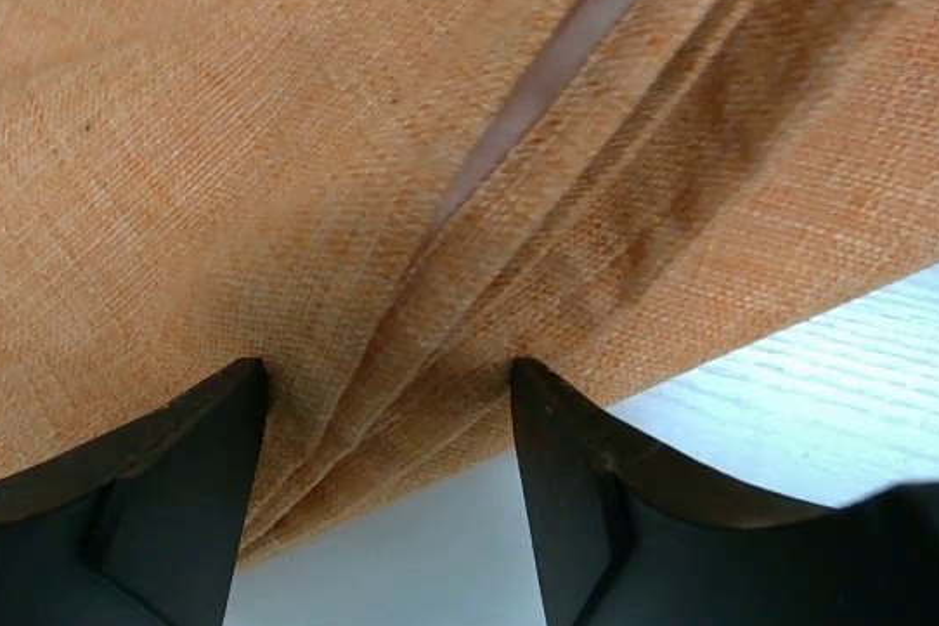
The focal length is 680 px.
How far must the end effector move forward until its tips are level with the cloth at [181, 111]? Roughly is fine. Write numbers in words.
Sixty millimetres.
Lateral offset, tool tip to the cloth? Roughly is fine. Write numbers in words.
Left: fifty-five millimetres.
